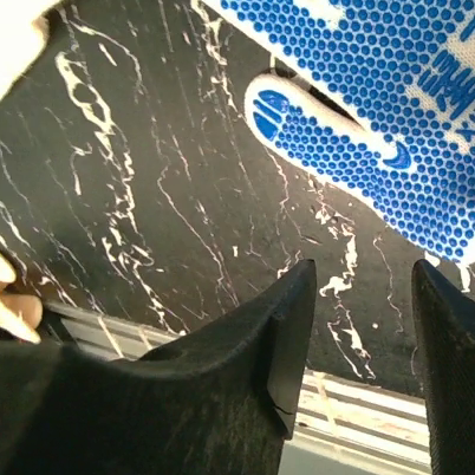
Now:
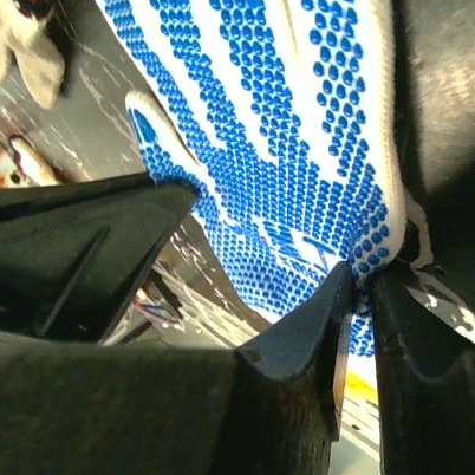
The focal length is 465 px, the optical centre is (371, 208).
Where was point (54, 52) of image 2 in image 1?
[45, 32]
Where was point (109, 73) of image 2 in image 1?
[106, 52]
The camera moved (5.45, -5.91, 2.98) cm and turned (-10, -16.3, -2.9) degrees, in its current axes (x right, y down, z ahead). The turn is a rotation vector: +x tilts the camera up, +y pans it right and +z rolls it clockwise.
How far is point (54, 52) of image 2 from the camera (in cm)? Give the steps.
In image 1: (45, 32)
Lens distortion: too large to triangulate
Depth by eye ≈ 19.9 cm
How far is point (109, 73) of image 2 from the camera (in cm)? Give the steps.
In image 1: (106, 52)
Lens distortion: small
With the camera's turn undone = (106, 52) rotated by (10, 16.3, 2.9) degrees = (257, -31)
Parallax in x = 257 - 109 = 148 px
Pixels from centre = 257 - 371 = -114 px
Depth = (focal length · move right - pixels from centre · move ahead) / parallax = (465 · 5.45 - (-114) · 2.98) / 148 = (2534.25 - (-339.72)) / 148 = 2873.97 / 148 = 19.4 cm
